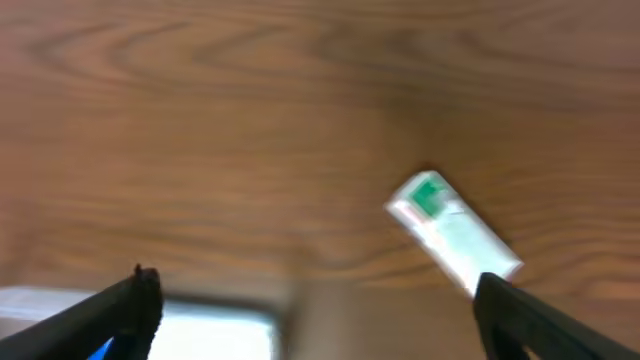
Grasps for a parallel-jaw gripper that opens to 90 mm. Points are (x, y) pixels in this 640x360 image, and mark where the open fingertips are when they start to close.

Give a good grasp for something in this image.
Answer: [[420, 255], [472, 208]]

